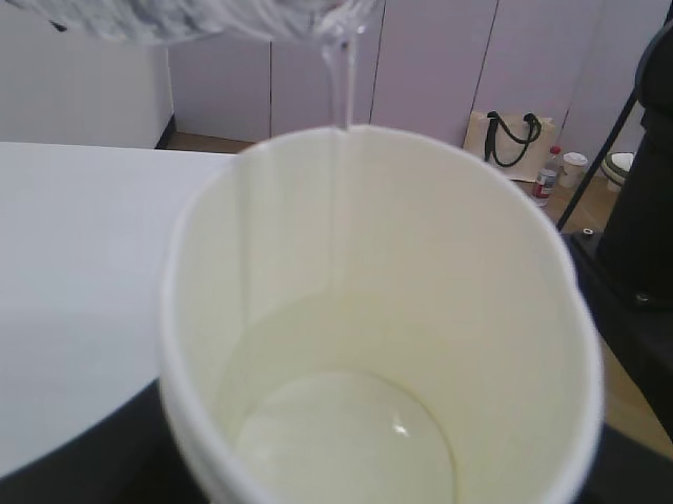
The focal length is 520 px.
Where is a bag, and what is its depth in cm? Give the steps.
Location: (512, 142)
Edge pixels: (467, 133), (548, 152)
Size in pixels = sqrt((548 - 467)**2 + (152 - 133)**2) = 83 px
Actual size ~ 36.5 cm
Distance from the camera = focal length * actual size / size in pixels = 520 * 36.5 / 83 = 228.7 cm
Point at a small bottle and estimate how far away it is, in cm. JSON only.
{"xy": [545, 181], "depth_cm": 215.6}
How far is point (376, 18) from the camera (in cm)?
187.4
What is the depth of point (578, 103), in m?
2.127
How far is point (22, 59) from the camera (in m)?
0.944
